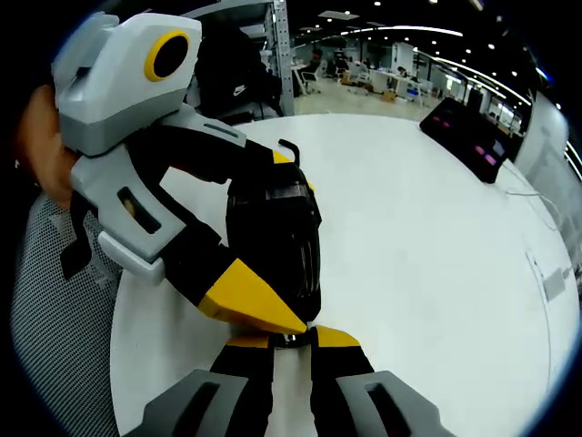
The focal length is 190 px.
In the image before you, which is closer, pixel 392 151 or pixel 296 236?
pixel 296 236

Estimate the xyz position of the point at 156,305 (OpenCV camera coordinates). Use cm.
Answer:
(-12.9, 6.9, 14.1)

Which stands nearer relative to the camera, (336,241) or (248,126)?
(336,241)

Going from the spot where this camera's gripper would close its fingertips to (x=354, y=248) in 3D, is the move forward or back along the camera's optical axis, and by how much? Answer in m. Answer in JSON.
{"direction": "forward", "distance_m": 0.039}

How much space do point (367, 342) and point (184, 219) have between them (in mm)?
138

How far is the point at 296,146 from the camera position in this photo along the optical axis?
27.9cm

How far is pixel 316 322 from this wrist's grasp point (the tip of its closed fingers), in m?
0.01

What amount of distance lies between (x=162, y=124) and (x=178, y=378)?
187 millimetres

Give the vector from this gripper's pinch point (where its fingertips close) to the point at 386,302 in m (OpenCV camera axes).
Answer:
(0.070, -0.007, 0.006)

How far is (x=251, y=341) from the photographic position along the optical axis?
0.08 meters

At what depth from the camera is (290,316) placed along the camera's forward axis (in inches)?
3.33

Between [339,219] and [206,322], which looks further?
[339,219]

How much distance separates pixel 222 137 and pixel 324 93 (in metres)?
3.78

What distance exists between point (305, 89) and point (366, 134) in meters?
3.60

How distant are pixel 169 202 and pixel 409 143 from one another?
14.79 inches

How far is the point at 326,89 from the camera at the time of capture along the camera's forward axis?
9.889 ft

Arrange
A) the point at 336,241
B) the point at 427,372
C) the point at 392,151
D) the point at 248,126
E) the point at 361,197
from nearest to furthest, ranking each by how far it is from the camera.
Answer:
the point at 427,372 < the point at 336,241 < the point at 361,197 < the point at 392,151 < the point at 248,126

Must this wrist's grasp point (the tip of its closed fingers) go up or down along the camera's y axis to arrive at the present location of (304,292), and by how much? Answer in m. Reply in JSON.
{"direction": "up", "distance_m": 0.028}

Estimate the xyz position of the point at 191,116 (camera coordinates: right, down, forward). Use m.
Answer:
(-0.074, -0.086, 0.109)

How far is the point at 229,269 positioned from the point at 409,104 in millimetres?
4320

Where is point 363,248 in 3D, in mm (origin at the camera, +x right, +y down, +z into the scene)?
(62, 14, 162)

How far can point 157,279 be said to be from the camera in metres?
0.06

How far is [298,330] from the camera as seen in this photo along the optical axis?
0.281ft

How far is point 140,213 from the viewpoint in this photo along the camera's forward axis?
6.3 centimetres

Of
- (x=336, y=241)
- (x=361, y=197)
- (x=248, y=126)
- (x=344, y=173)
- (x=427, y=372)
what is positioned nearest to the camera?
(x=427, y=372)

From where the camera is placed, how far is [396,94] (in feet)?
8.69

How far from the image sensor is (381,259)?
154 mm
